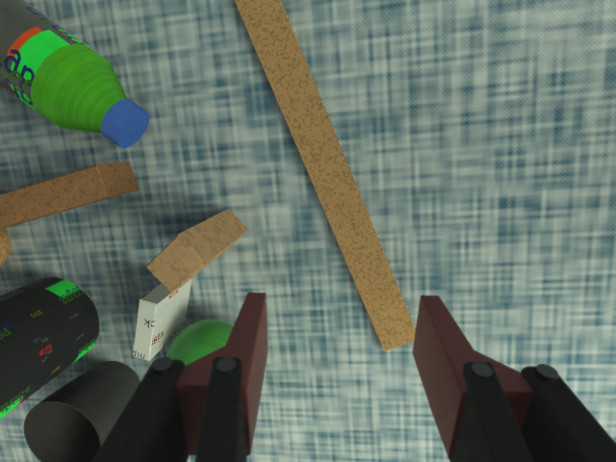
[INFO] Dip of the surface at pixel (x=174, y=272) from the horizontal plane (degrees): 0
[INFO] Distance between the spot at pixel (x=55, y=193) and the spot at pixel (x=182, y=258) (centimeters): 12.3
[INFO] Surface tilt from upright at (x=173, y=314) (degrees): 0
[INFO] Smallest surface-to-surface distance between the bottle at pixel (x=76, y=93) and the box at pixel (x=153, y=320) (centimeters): 9.9
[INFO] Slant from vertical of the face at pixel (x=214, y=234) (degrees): 0
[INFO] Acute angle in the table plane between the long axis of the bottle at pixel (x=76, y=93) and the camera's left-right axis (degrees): 35
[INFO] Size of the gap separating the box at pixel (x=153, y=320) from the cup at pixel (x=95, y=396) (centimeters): 5.5
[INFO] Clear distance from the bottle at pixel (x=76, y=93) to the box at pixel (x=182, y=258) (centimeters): 7.5
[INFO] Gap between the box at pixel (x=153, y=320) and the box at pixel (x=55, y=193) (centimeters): 7.0
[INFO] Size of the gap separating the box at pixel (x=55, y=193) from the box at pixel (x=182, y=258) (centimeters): 5.9
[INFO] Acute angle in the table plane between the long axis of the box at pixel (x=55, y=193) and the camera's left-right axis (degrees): 15
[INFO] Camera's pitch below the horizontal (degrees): 75
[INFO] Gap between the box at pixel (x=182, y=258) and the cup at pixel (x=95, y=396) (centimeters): 13.1
